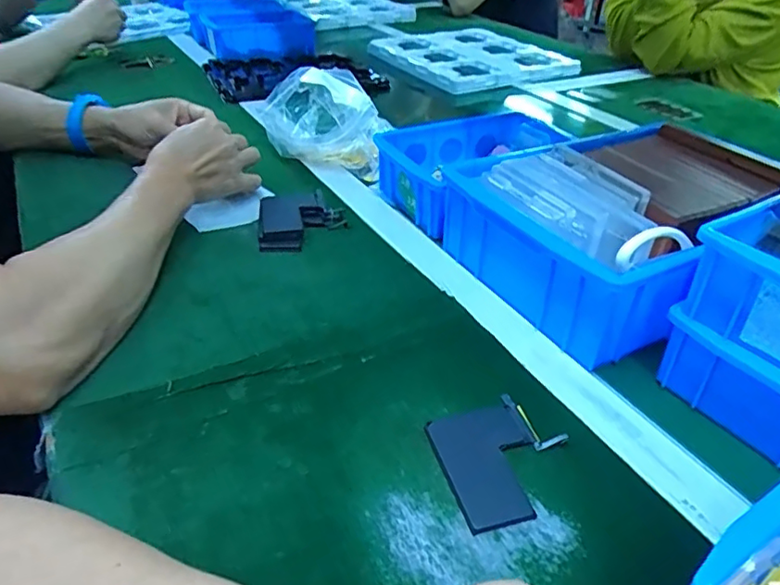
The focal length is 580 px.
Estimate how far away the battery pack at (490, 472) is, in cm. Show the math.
Endpoints: (446, 481), (568, 437)
Real span ≈ 7.7 cm
Span in pixels = √((568 − 446)² + (481 − 437)²) = 130 px
Distance from the camera = focal length × real span / span in pixels = 580 × 7.7 / 130 = 34.4 cm
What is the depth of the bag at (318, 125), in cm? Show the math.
Endpoints: (270, 93), (389, 129)
Real span ≈ 14.4 cm
Span in pixels = √((389 − 270)² + (129 − 93)²) = 124 px
Distance from the camera = focal length × real span / span in pixels = 580 × 14.4 / 124 = 67.4 cm
